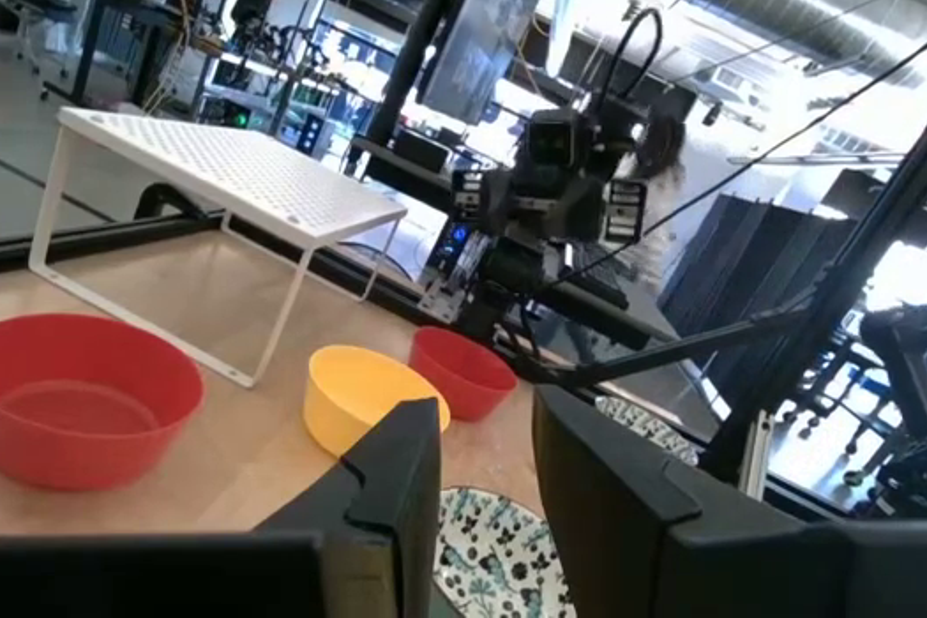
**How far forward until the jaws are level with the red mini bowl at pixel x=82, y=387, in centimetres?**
22.3 cm

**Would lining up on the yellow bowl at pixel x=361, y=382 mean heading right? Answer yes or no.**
No

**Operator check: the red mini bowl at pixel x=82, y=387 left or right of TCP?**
Left

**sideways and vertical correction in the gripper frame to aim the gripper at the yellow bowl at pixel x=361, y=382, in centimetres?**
6.8 cm left, 17.3 cm down

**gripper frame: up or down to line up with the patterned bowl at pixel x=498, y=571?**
Down

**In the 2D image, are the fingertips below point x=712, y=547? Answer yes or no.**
No

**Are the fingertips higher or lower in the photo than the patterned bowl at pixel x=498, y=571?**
Higher

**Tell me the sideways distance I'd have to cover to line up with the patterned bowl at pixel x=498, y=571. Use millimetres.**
34 mm right

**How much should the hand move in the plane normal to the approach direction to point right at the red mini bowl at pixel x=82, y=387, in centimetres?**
22.9 cm left, 11.6 cm down

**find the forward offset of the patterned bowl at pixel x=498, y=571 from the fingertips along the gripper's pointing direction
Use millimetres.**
179 mm

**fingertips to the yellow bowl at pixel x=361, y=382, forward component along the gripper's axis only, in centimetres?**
34.1 cm

